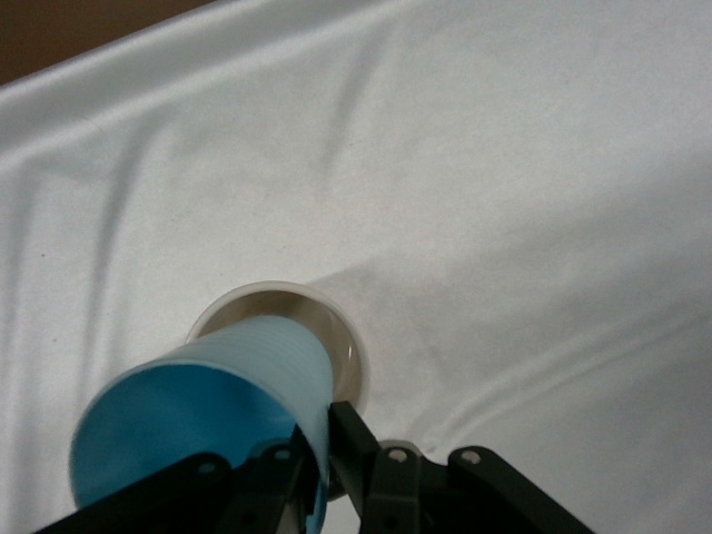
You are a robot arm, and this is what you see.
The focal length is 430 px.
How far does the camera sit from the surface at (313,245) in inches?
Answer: approximately 11.8 inches
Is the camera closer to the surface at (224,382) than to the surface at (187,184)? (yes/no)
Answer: yes
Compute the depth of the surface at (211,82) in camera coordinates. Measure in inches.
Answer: approximately 11.9 inches
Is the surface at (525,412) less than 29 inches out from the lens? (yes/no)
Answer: yes
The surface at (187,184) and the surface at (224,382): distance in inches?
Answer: approximately 6.3 inches
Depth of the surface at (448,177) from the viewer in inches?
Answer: approximately 11.9 inches
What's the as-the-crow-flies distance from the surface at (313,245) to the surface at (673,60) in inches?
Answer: approximately 11.4 inches
